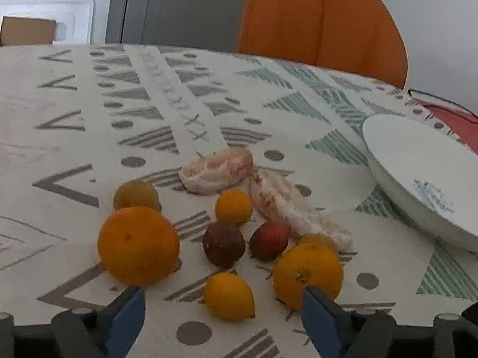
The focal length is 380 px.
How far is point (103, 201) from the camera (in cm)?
23.8
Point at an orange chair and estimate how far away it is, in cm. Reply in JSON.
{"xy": [322, 20], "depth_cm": 81.3}
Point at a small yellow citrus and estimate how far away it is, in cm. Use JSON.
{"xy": [229, 296], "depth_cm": 18.9}
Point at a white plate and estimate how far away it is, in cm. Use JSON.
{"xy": [442, 180], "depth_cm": 37.4}
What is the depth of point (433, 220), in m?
0.266
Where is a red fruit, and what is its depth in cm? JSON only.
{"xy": [269, 240], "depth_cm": 22.7}
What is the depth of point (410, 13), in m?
1.078
